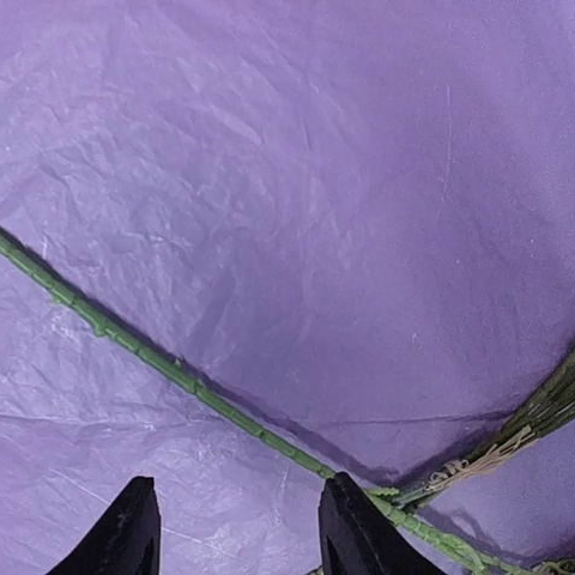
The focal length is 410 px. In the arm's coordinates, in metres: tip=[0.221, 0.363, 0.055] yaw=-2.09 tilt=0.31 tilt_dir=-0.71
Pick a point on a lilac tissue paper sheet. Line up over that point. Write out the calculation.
Lilac tissue paper sheet: at (345, 203)
Where the gripper would land: (230, 422)
Error right in the image ≈ 0.039 m
Error up in the image ≈ 0.073 m
Image right, in the arm's axes = (cos(yaw), sin(yaw)) = (cos(-2.09), sin(-2.09)) = (-0.496, -0.868)
Image up, in the arm's axes = (-sin(yaw), cos(yaw)) = (0.868, -0.496)
Move = error right × image right + error up × image up = 0.039 × (-0.496, -0.868) + 0.073 × (0.868, -0.496) = (0.044, -0.070) m
Target = tip + move = (0.221, 0.363) + (0.044, -0.070) = (0.265, 0.293) m
Length of the move = √(0.044² + (-0.070)²) = 0.083 m
Lined up before moving (within 0.02 m)? 0.083 ≥ 0.02, so no
